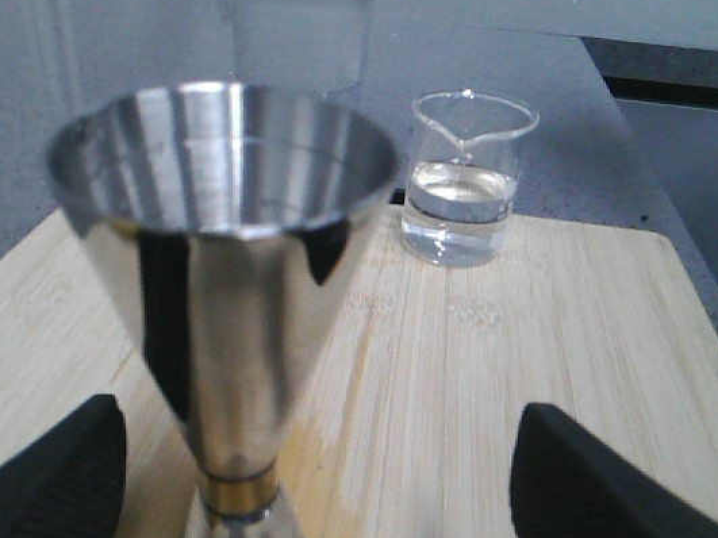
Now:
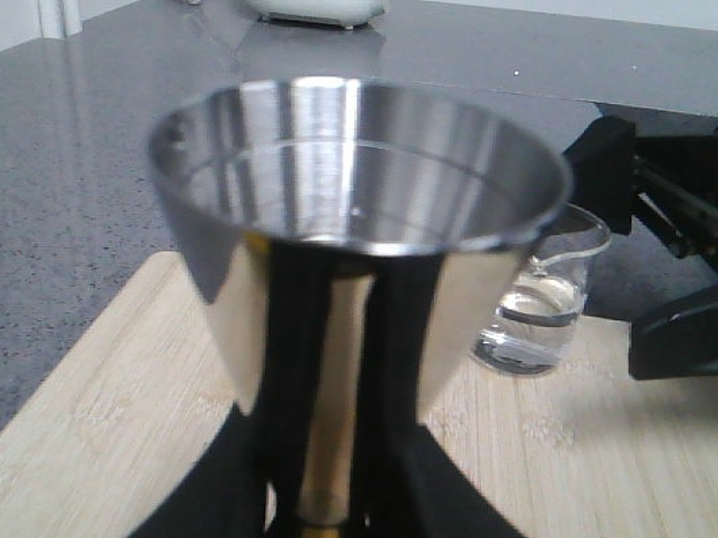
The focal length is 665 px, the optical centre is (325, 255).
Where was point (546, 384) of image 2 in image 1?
[478, 273]
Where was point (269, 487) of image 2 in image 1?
on the gripper
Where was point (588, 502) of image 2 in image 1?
[500, 368]
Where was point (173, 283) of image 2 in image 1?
hidden
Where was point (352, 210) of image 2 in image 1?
moved
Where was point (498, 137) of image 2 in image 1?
moved
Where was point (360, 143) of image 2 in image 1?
moved
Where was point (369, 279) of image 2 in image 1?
moved
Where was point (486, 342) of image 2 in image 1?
[422, 238]
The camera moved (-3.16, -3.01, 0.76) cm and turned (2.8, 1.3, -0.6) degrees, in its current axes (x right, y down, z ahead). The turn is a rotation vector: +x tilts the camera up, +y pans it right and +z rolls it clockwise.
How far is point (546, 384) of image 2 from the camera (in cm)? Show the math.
In image 1: (478, 273)
Lens distortion: small
Without the rotation = (478, 273) rotated by (-2.8, -1.3, 0.6) degrees = (462, 307)
Shift in x = 462 - 546 = -84 px
Pixels from centre = 462 - 325 = 137 px
Depth = (focal length * move right - pixels from centre * move ahead) / shift = (665 * (-3.16) - 137 * 0.76) / (-84) = (-2101.4 - 104.12) / (-84) = -2205.52 / (-84) = 26.3 cm
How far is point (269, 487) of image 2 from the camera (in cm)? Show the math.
In image 1: it moves with the camera, so can't triangulate
Depth ~ 8.7 cm
